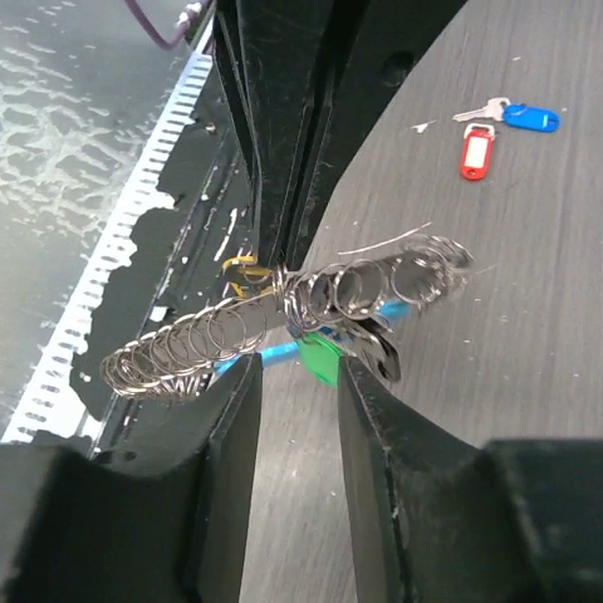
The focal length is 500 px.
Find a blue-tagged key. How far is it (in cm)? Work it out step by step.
Pixel: (520, 116)
Opposite edges: (503, 112), (559, 123)
Apparent size = sqrt((559 - 503)**2 + (123 - 112)**2) = 57 px
Actual size ~ 5.0 cm
Depth = focal length * actual size / apparent size = 500 * 5.0 / 57 = 43.9 cm
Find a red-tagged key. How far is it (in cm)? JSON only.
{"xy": [479, 137], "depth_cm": 42.0}
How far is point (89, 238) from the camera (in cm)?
40.7
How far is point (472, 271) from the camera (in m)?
0.381
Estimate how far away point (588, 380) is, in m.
0.347
